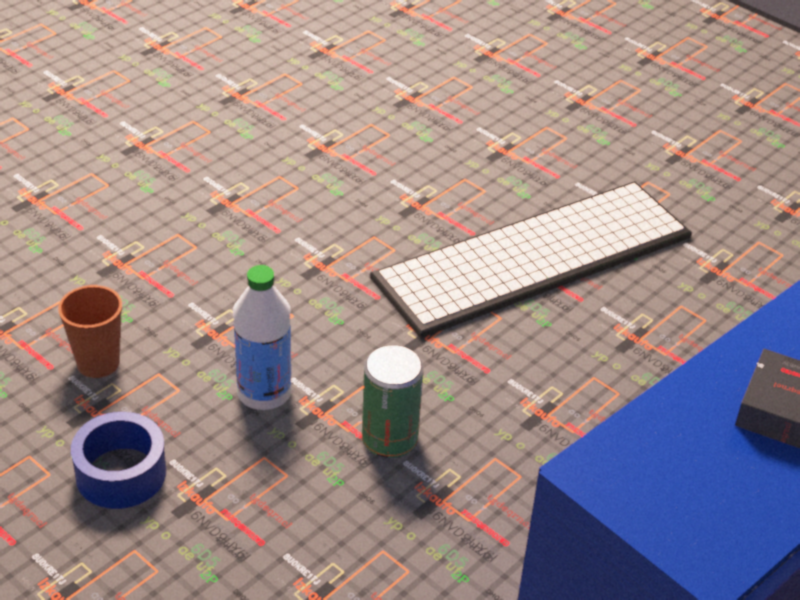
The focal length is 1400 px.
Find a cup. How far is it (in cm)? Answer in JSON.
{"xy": [93, 340], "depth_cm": 162.5}
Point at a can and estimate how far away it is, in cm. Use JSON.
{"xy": [392, 401], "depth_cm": 153.4}
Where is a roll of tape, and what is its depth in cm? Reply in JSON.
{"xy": [119, 482], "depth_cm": 150.2}
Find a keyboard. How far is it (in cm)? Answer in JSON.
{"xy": [527, 258], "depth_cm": 185.0}
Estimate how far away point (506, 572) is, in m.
1.489
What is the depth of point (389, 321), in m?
1.773
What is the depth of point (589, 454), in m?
1.160
